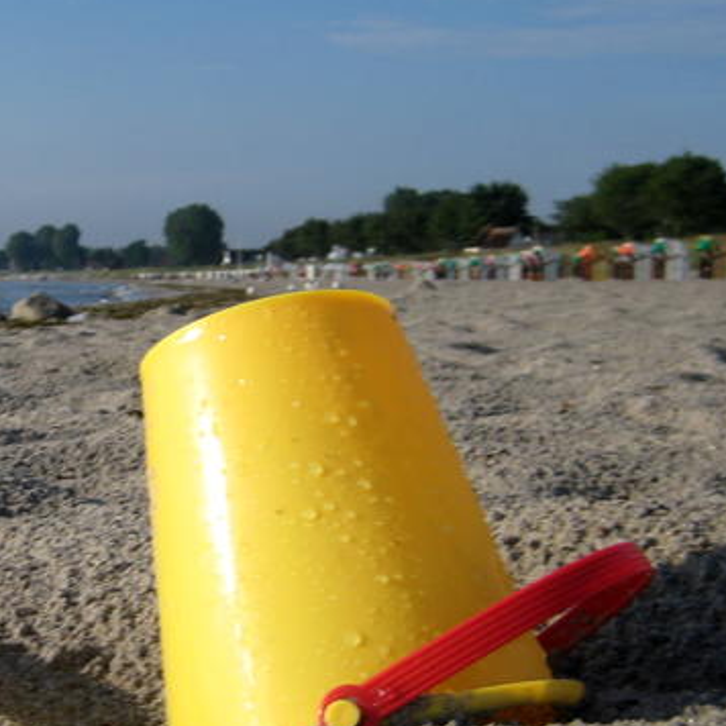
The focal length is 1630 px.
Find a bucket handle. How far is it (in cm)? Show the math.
Position in the image: (492, 631)
Opposite edges: (321, 720), (647, 561)
Span in pixels = √((647 − 321)² + (720 − 561)²) = 363 px
Physical span ≈ 12.5 cm
Depth = focal length × physical span / span in pixels = 1630 × 12.5 / 363 = 56.1 cm
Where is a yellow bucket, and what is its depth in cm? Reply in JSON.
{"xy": [304, 521], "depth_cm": 59.8}
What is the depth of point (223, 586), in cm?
60.6
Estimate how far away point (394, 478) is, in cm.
60.7
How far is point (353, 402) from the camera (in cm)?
61.6
